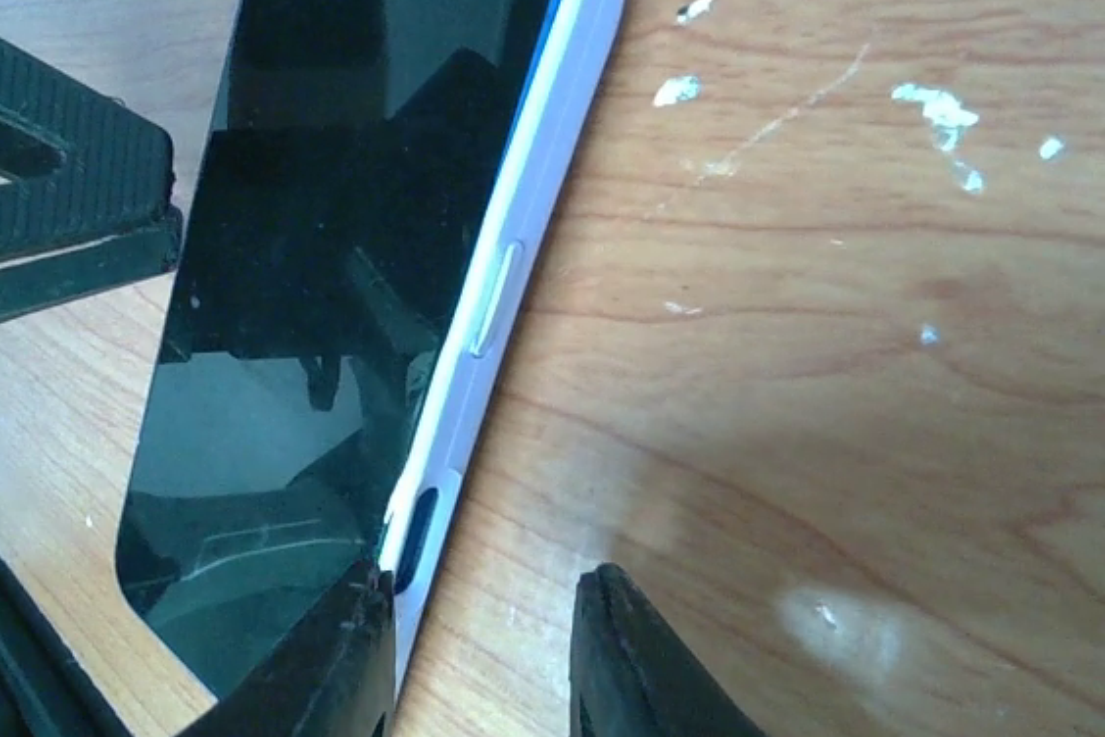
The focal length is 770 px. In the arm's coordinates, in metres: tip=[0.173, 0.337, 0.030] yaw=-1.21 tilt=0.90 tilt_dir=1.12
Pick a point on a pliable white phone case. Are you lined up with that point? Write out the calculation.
Pliable white phone case: at (571, 59)
Going straight down, the gripper lands at: (589, 567)
Offset right in the image ≈ 0.009 m (measured parallel to the ground, though from here the point appears left of the landing spot)
Offset up in the image ≈ 0.070 m
Image right, in the arm's axes = (cos(yaw), sin(yaw)) = (cos(-1.21), sin(-1.21)) = (0.353, -0.936)
Image up, in the arm's axes = (-sin(yaw), cos(yaw)) = (0.936, 0.353)
Move = offset right · image right + offset up · image up = 0.009 · (0.353, -0.936) + 0.070 · (0.936, 0.353) = (0.069, 0.016) m
Goal = tip + move = (0.173, 0.337) + (0.069, 0.016) = (0.242, 0.353) m
Length of the move = √(0.069² + 0.016²) = 0.071 m
Lined up (within 0.02 m)? 0.071 ≥ 0.02, so no
